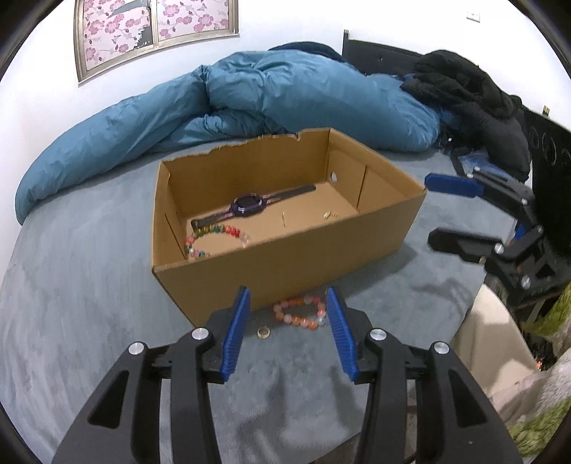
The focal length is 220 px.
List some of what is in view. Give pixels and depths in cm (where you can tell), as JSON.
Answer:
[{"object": "cardboard box", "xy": [285, 264], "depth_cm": 19.2}, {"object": "bed", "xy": [89, 285]}]

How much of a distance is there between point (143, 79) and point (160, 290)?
1.78m

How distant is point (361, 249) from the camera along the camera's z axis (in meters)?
0.24

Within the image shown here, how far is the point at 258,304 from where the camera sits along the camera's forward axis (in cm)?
22.6

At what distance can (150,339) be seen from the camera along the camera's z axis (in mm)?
198

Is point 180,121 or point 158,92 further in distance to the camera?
point 180,121

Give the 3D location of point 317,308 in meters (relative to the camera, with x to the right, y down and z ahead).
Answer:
(0.036, 0.076, 0.239)

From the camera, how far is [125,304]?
225mm

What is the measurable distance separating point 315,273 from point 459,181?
0.17 metres

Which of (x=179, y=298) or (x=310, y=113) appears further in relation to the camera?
(x=310, y=113)

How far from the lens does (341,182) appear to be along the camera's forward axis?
1.254 ft

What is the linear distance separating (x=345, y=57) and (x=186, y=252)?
1.73m

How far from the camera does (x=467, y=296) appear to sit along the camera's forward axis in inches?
9.26

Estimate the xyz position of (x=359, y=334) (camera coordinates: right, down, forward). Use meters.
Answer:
(0.029, 0.037, 0.078)

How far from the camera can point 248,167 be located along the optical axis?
1.124ft

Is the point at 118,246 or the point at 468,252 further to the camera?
the point at 118,246

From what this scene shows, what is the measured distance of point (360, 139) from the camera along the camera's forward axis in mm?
513

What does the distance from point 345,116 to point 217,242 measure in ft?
1.35
